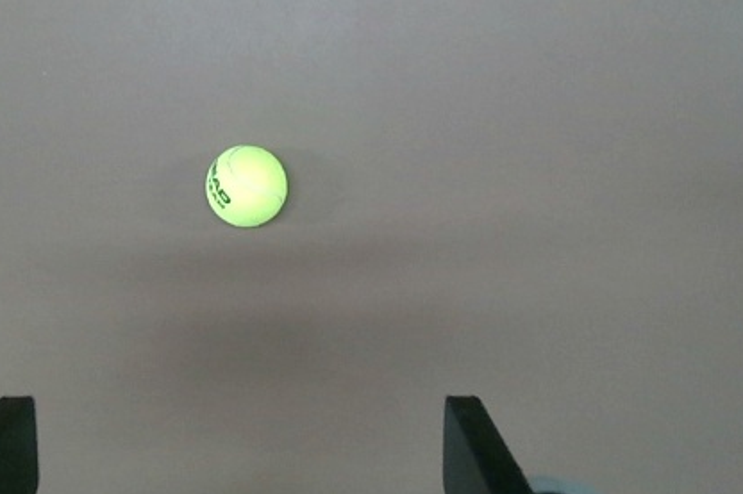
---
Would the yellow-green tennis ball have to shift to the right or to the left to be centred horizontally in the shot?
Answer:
right
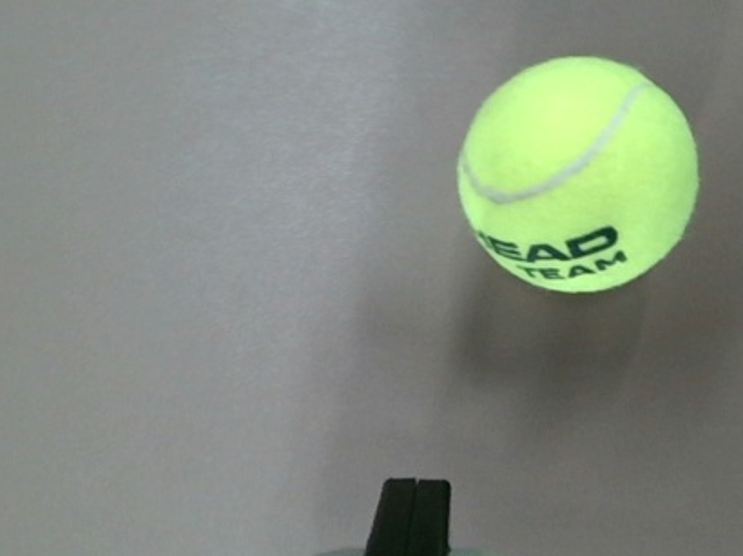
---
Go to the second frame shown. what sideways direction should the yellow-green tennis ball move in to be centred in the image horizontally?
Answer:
left
